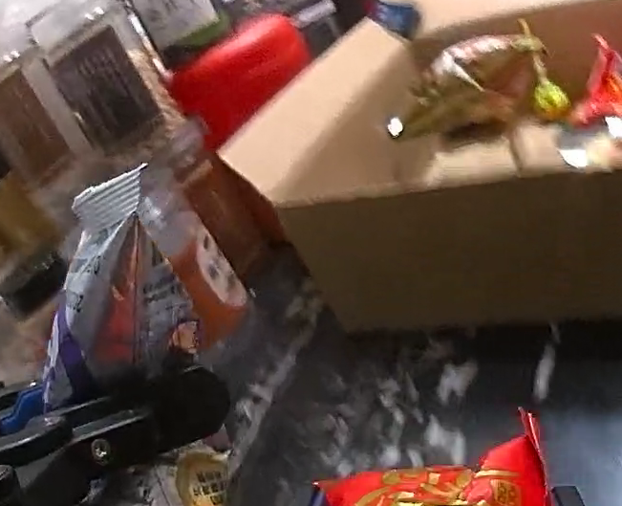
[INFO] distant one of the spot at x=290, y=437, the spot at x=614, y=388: the spot at x=290, y=437
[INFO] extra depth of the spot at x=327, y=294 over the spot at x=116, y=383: 17 cm
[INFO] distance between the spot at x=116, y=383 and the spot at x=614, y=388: 19 cm
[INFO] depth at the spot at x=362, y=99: 37 cm
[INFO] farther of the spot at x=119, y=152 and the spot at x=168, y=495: the spot at x=119, y=152
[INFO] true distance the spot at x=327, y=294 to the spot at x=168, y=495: 17 cm
